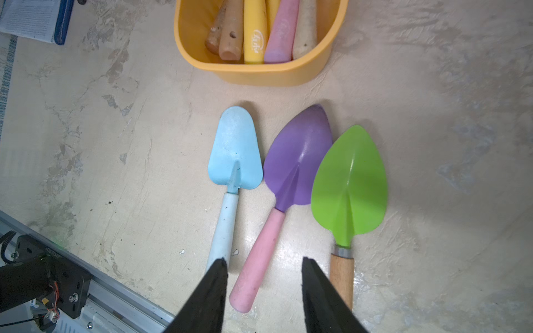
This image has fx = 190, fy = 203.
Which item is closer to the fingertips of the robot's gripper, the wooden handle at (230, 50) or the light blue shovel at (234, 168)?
the light blue shovel
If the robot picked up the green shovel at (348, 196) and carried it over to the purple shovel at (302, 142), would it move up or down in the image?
up
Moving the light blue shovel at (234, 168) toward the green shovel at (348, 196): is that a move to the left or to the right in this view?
right
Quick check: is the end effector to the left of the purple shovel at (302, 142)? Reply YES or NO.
YES
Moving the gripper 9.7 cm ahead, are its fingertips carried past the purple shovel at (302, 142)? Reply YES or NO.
NO
